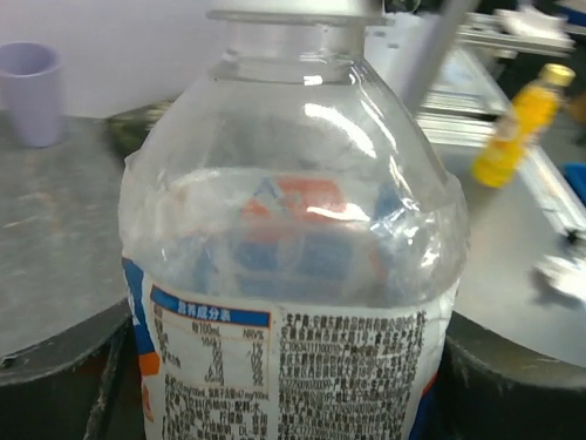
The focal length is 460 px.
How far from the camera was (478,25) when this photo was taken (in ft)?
4.046

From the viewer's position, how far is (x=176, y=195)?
0.252 feet

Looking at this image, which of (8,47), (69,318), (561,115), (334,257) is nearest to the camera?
(334,257)

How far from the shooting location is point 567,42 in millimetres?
1218

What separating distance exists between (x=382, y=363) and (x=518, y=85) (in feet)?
5.007

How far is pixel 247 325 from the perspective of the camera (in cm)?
7.1

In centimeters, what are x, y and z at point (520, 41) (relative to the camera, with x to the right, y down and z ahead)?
(59.8, -46.8, 119.9)

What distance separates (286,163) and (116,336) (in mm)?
47

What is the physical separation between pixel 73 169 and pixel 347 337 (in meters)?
0.667

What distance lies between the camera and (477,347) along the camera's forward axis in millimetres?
82

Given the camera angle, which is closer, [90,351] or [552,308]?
[90,351]

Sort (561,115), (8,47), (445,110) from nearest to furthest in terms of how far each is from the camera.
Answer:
(8,47) < (445,110) < (561,115)

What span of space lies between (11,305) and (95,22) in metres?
0.428

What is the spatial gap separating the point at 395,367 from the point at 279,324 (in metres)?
0.022

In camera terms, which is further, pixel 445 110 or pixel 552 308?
pixel 445 110

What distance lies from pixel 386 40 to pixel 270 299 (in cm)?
46.3

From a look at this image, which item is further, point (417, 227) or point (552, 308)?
point (552, 308)

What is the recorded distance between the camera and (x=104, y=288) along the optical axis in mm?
536

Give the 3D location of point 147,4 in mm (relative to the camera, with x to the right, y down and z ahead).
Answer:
(-216, -319, 665)

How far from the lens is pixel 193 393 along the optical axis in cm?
7.6

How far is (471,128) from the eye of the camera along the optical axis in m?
0.942

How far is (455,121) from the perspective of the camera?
0.947m

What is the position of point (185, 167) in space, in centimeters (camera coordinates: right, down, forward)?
(-1.8, -0.9, 7.8)
